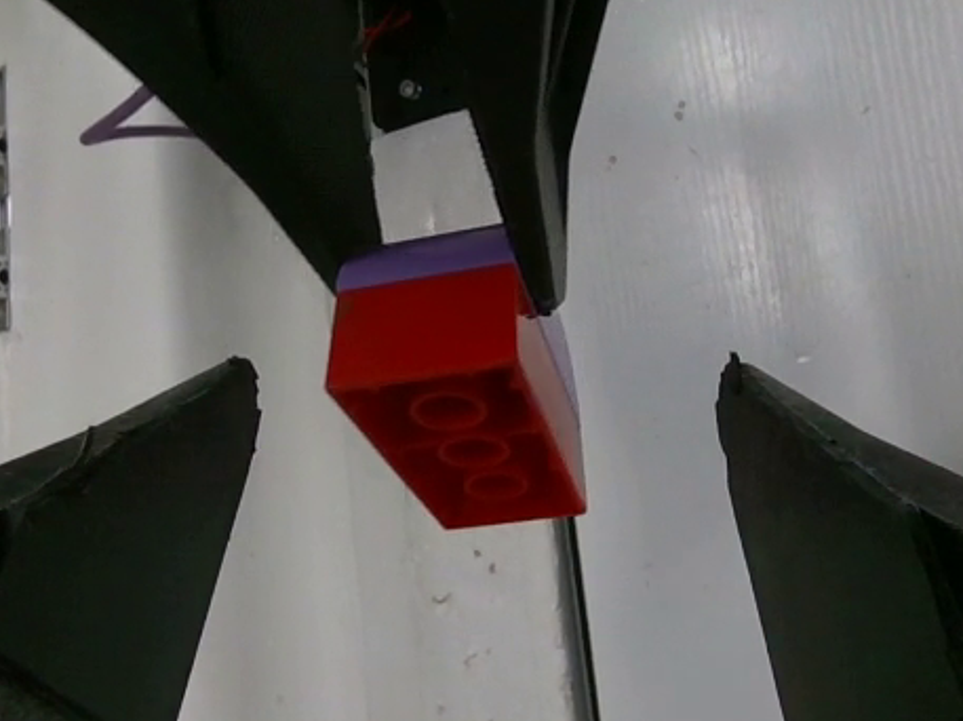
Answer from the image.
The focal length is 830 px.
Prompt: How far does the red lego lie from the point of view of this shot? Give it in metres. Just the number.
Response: 0.128

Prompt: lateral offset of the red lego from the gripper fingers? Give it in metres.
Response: left by 0.006

